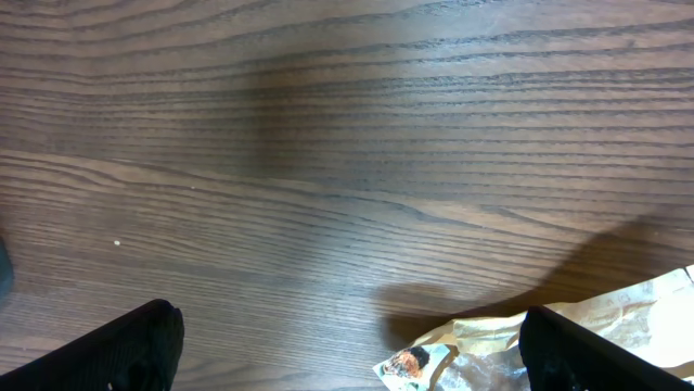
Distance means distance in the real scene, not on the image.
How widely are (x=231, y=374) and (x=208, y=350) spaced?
30 millimetres

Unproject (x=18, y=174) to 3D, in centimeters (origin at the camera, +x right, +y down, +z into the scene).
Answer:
(-21.8, -1.5, 23.0)

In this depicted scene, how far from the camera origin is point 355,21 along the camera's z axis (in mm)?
186

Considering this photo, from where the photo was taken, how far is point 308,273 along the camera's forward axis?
0.815 ft

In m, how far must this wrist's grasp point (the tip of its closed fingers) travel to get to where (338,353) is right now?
0.202

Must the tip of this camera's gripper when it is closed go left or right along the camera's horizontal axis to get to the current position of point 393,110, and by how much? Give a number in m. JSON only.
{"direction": "right", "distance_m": 0.027}

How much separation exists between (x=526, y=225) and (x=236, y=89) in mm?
197

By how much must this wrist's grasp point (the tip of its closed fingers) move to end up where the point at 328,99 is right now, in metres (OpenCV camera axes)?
(-0.011, -0.089, 0.107)

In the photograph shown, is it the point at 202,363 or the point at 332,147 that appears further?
the point at 202,363

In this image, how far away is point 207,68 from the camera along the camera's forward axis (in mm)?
199

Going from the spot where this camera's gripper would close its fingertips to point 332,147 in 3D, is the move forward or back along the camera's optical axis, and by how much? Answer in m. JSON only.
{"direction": "forward", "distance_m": 0.118}

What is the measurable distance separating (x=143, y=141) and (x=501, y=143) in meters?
0.218

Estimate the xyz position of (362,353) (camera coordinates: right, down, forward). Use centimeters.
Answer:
(1.1, 12.3, 27.5)

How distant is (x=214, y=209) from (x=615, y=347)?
0.218m

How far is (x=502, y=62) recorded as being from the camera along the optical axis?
19.0cm

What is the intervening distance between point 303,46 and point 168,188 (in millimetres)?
126

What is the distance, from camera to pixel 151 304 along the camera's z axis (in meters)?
0.088

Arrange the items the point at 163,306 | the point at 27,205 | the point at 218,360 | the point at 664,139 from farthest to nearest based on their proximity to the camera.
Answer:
the point at 218,360 → the point at 27,205 → the point at 664,139 → the point at 163,306

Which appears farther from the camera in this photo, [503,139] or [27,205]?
[27,205]

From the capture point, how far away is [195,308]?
26.6 cm

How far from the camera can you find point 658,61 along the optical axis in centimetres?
18.5

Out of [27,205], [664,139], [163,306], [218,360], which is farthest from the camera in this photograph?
[218,360]

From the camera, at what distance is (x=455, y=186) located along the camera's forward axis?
218 mm

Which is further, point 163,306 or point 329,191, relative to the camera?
point 329,191

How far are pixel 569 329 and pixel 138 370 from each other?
0.325 ft

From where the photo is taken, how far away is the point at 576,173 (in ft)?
0.692

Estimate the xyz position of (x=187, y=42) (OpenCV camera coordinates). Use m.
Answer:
(-0.090, -0.085, 0.195)
